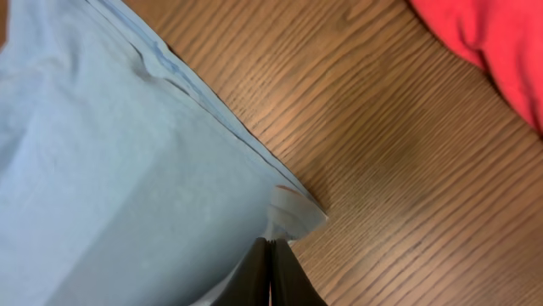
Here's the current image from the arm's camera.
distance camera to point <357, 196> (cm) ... 25
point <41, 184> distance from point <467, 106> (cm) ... 42
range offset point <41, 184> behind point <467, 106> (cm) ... 6
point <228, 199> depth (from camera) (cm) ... 27
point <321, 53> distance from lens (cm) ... 24
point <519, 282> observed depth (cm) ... 24
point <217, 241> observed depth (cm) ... 28
